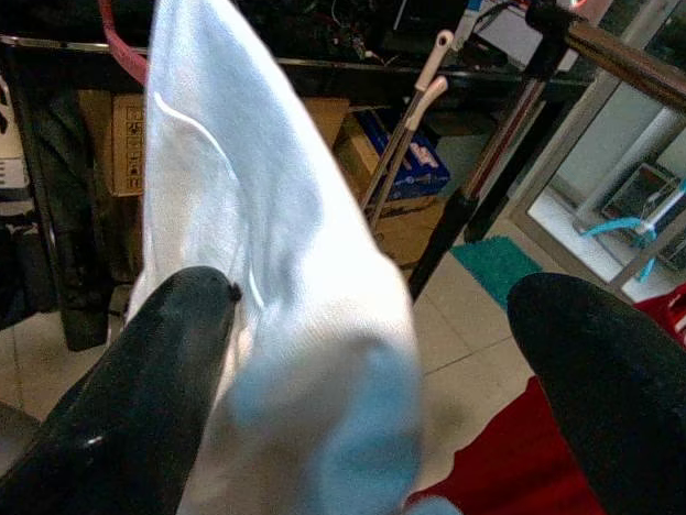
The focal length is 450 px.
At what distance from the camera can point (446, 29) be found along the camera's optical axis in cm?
89.1

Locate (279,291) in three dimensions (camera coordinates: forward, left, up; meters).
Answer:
(0.093, 0.014, -0.007)

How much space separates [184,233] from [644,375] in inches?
4.08

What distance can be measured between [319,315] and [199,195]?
51 mm

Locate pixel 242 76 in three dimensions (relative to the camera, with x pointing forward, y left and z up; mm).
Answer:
(93, 21, 38)

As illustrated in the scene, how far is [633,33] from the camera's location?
1163 millimetres

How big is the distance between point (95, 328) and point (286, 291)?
1027 mm

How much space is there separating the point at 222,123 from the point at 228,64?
13 mm

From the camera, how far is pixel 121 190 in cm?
83.5

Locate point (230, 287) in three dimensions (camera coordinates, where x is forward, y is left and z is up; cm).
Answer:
(9.4, 2.4, -0.6)

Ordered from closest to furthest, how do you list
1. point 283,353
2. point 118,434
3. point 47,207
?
point 118,434 < point 283,353 < point 47,207

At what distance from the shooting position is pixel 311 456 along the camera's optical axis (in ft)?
0.291

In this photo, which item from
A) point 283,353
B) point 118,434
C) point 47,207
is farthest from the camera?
point 47,207

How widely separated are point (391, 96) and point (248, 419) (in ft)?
3.001

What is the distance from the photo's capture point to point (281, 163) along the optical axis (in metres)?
0.094

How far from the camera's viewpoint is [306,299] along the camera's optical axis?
86 millimetres

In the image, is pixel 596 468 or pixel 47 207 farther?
pixel 47 207

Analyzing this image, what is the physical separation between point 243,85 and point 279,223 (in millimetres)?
30

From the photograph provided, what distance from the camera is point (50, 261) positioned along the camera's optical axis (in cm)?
83.9

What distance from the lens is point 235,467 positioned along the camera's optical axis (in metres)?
0.093

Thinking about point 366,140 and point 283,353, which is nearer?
point 283,353

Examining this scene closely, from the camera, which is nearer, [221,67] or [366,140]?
[221,67]

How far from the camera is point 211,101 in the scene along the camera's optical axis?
101 mm
